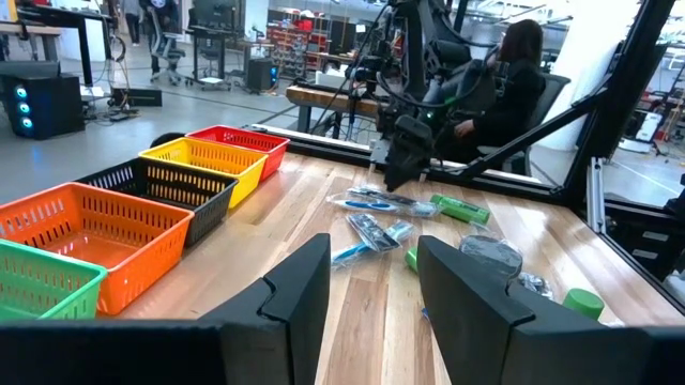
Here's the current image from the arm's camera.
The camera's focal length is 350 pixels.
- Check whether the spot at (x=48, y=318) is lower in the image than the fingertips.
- Yes.
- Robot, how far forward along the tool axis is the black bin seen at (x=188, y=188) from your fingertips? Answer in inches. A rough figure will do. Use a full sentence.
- Along the tool axis, the black bin seen at (x=188, y=188) sits beyond the tool tip by 14 in.
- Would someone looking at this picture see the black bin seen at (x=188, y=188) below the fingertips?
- No.
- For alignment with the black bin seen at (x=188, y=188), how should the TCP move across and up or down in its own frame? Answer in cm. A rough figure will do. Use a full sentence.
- The alignment correction needed for the black bin seen at (x=188, y=188) in gripper coordinates is 22 cm left and 10 cm down.
